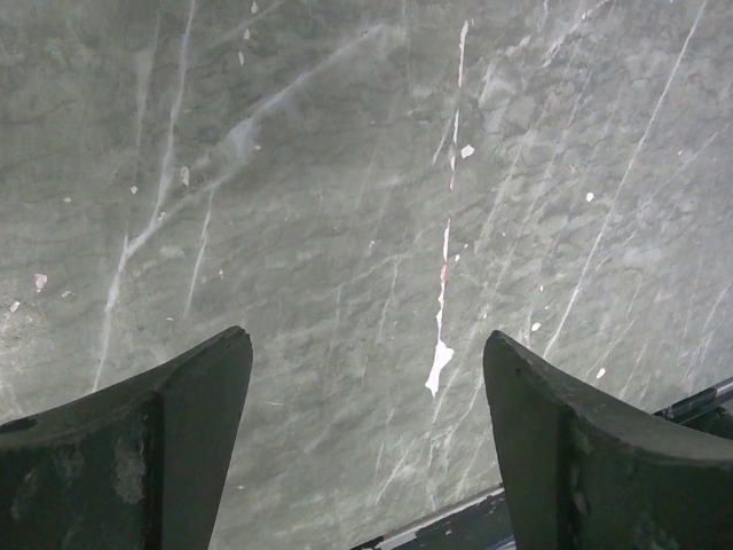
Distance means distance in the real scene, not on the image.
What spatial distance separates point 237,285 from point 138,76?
0.094 metres

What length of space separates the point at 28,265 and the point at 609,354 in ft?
1.296

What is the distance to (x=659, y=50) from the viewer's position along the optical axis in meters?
0.312

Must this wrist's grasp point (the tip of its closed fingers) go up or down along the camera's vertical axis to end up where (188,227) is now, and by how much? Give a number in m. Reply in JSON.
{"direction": "up", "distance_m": 0.038}

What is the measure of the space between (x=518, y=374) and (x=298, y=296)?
15.4 centimetres

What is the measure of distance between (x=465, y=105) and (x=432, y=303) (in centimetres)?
11.0

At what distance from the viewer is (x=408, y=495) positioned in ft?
1.099

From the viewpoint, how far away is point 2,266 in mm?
185

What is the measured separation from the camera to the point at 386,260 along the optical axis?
0.265 meters

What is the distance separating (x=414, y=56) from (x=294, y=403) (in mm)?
186

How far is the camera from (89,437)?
7.1 cm

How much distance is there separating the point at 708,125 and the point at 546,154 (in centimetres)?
17.1

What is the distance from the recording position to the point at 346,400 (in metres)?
0.282

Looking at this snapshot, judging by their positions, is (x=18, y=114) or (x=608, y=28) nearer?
(x=18, y=114)

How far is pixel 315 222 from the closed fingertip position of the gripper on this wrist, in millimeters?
101

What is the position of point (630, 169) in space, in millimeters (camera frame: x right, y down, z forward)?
(184, -74, 336)

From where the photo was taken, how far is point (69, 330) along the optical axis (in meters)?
0.202

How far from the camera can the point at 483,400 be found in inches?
13.37

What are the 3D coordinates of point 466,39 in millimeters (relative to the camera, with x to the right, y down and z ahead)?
(50, -117, 244)

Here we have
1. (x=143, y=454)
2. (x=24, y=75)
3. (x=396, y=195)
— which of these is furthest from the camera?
(x=396, y=195)

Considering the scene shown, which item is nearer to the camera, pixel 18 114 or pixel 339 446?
pixel 18 114

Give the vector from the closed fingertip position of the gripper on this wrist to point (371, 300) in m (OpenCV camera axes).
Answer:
(0.004, -0.004, 0.119)

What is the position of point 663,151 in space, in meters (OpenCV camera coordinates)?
(0.215, -0.089, 0.348)

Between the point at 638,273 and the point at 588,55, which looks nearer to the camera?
the point at 588,55

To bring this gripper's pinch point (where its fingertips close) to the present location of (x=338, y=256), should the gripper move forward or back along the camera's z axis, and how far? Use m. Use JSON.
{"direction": "forward", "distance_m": 0.100}

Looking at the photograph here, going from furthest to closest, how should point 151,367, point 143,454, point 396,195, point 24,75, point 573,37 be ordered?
point 573,37, point 396,195, point 151,367, point 24,75, point 143,454

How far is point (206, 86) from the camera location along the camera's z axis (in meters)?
0.198
